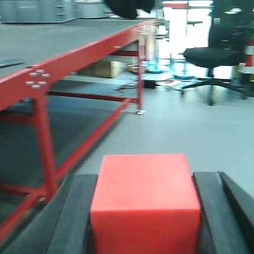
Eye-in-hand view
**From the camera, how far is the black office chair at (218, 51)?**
2.655 meters or so.

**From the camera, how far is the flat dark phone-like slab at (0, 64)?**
1.140 meters or so.

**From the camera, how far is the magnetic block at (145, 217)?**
0.089 meters or so.

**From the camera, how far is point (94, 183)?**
0.103 meters or so.

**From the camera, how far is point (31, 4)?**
2.287 meters or so.

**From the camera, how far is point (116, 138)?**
2.226 meters or so.

